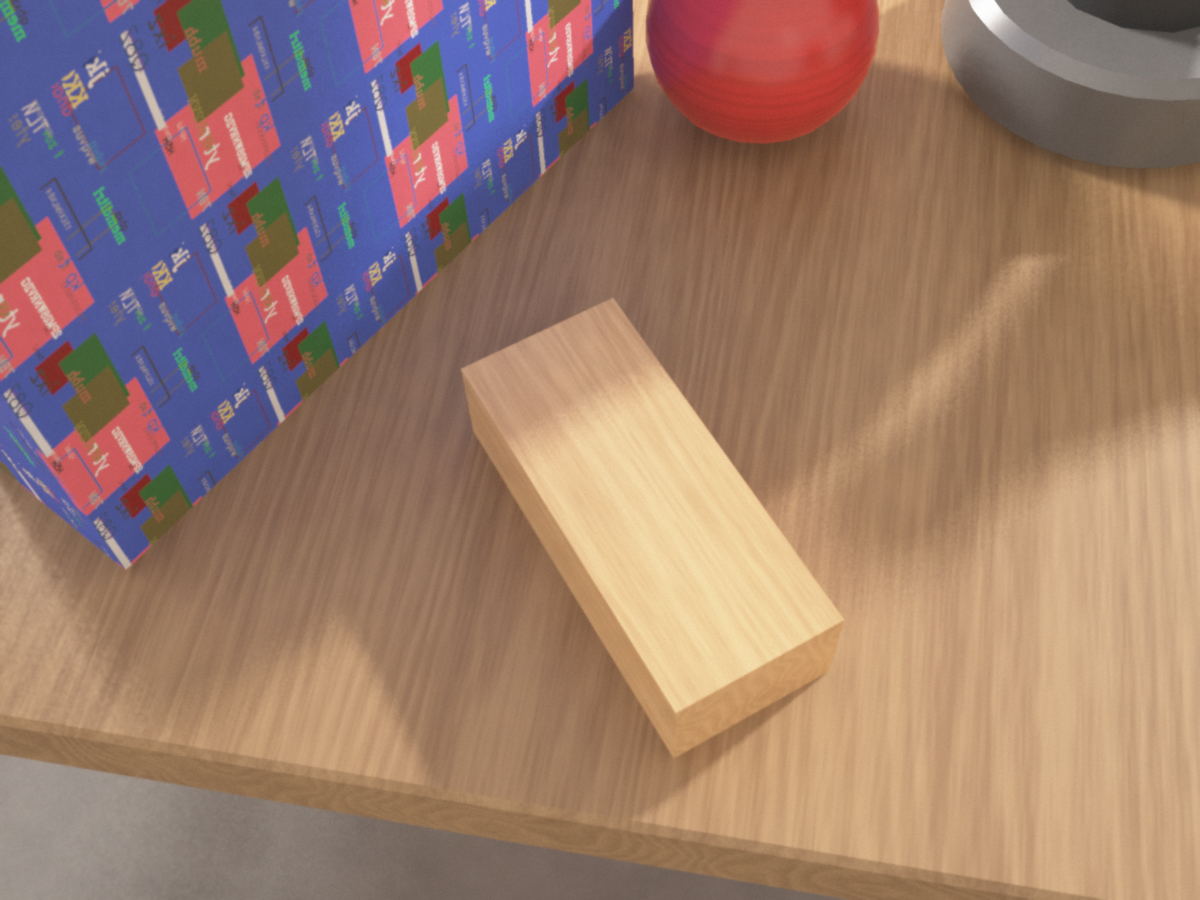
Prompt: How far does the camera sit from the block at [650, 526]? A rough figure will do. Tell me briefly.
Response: Approximately 33 cm.

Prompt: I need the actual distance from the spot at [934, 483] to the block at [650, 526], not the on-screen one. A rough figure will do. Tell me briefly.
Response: approx 8 cm

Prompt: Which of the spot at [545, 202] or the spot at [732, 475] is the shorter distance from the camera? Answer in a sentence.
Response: That's the spot at [732, 475].

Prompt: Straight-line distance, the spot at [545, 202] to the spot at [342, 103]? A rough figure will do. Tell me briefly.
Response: Somewhere around 10 cm.

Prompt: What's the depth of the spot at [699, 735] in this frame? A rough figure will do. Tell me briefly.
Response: Around 32 cm.

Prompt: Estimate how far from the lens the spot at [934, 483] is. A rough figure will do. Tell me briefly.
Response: 36 cm from the camera.

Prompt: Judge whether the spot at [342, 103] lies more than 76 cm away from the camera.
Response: No

